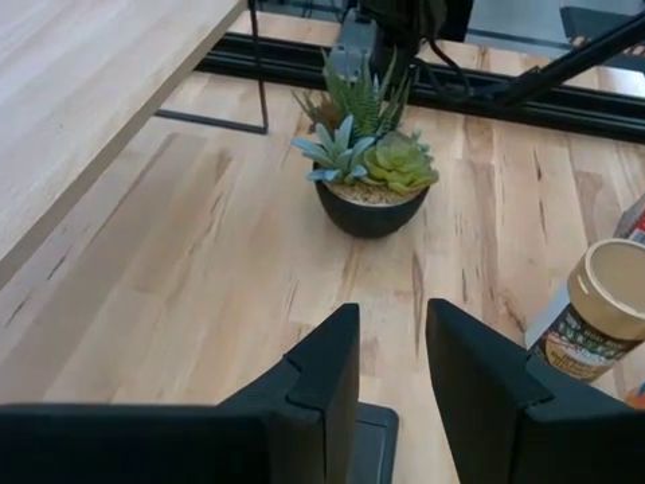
In camera coordinates, pixel column 57, row 167 has a depth of 23.6 cm.
In camera coordinates, pixel column 636, row 226 has a depth of 37.0 cm.
In camera coordinates, pixel column 62, row 335 has a depth of 33.7 cm.
In camera coordinates, pixel column 512, row 176 has a depth of 45.7 cm.
In camera coordinates, pixel column 450, row 406 has a depth of 8.5 cm.
In camera coordinates, pixel column 581, row 252 has a depth of 39.4 cm.
The distance separating pixel column 512, row 176 and pixel column 62, row 335 is roughly 44.0 cm.
The picture puts pixel column 483, row 433 at a depth of 6.9 cm.
